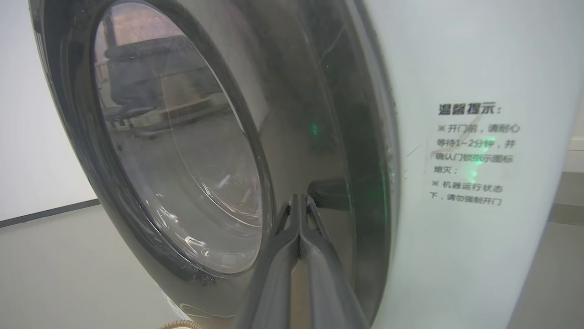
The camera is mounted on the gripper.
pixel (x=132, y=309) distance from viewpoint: 58.8 cm
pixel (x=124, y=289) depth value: 65.2 cm
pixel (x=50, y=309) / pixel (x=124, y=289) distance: 22.0 cm
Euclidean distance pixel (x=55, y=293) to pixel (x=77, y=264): 11.4 cm
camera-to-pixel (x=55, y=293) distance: 65.5 cm
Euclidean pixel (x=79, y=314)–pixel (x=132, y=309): 16.5 cm
